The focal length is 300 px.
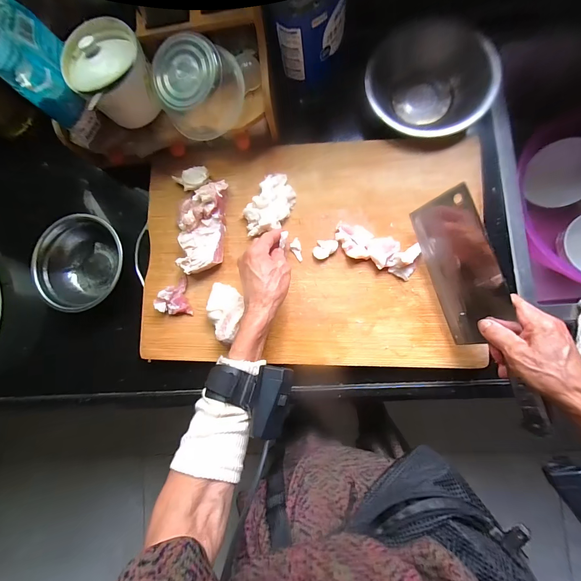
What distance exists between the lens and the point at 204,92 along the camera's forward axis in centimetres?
36.0

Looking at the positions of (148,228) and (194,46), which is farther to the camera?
(148,228)

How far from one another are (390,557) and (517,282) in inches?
15.14

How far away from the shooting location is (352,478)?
36.5 cm

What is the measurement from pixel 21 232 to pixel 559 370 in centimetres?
91.2

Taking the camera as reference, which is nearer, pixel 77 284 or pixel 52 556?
pixel 77 284

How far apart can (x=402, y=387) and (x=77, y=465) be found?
181.6 centimetres

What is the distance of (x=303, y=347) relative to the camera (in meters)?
0.429

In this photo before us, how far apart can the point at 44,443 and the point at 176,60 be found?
1.753 metres

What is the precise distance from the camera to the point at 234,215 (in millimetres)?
464

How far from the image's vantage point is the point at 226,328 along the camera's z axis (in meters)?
0.401

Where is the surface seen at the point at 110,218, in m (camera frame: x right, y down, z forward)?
(-0.666, -0.265, 1.097)

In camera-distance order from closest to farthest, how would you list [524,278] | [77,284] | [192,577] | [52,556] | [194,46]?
[192,577] < [194,46] < [524,278] < [77,284] < [52,556]

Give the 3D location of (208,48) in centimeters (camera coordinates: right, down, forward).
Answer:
(-9.7, -28.5, 34.9)

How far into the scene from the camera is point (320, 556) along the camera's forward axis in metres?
0.235

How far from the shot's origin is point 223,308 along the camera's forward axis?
0.417 m

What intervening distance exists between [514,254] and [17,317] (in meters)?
0.837

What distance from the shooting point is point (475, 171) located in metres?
0.413

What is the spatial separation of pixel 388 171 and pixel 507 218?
189 millimetres

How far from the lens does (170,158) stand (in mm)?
474

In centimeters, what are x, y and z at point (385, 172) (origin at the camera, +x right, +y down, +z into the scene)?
(14.1, -17.5, 44.1)

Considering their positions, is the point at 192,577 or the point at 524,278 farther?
the point at 524,278

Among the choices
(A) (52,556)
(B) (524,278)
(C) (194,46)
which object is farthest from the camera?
(A) (52,556)
